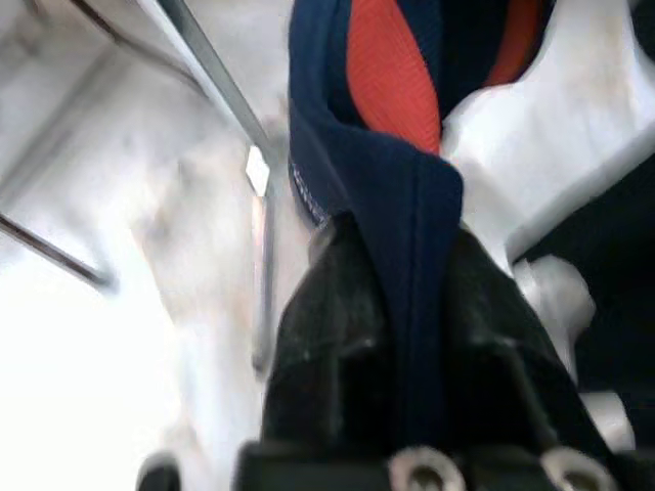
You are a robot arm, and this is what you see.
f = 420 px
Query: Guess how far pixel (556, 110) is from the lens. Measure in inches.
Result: Approx. 34.7 in.
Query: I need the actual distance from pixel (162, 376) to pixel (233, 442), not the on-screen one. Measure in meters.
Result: Approx. 0.176 m.
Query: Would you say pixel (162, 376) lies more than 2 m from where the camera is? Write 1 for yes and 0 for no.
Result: 0
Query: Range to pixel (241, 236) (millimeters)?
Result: Approx. 825 mm.
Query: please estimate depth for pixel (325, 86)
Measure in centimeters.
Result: Approx. 8.1 cm.
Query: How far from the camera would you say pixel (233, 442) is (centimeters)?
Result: Approx. 66.7 cm.
